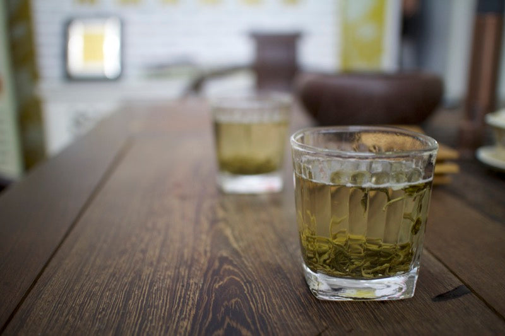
Question: With the gripper opened to 30 centimetres, will the framed picture on wall seen at [93, 48] fit between the fingers? Write 1 for yes and 0 for no.
Answer: 1

Question: How far apart, point to point, are the framed picture on wall seen at [93, 48] and the brown wooden bowl seen at [369, 98]?
Answer: About 172.6 centimetres.

Question: 15 centimetres wide hole, the clear drinking glass seen at [362, 209] pass or not
Write 1 for yes and 0 for no.
Answer: 1

Question: How far does the glass rim seen at [362, 155] extend at its longest?
Answer: Around 8.3 centimetres, longest side.

Question: Say which is nearer to the lens: the brown wooden bowl seen at [369, 98] or the glass rim seen at [362, 155].
Answer: The glass rim is closest.

